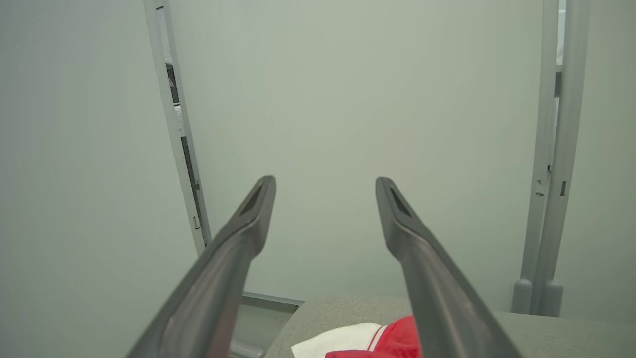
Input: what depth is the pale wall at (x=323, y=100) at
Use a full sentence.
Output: Seen from the camera, the pale wall at (x=323, y=100) lies at a depth of 0.659 meters.
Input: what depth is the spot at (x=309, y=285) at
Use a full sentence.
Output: Seen from the camera, the spot at (x=309, y=285) lies at a depth of 0.807 meters.
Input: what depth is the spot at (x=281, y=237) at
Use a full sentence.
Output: Seen from the camera, the spot at (x=281, y=237) lies at a depth of 0.799 meters.
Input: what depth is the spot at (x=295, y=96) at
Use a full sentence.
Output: Seen from the camera, the spot at (x=295, y=96) lies at a depth of 0.679 meters.
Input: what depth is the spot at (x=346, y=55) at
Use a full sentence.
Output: Seen from the camera, the spot at (x=346, y=55) lies at a depth of 0.615 meters.
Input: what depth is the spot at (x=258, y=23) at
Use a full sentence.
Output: Seen from the camera, the spot at (x=258, y=23) lies at a depth of 0.659 meters.
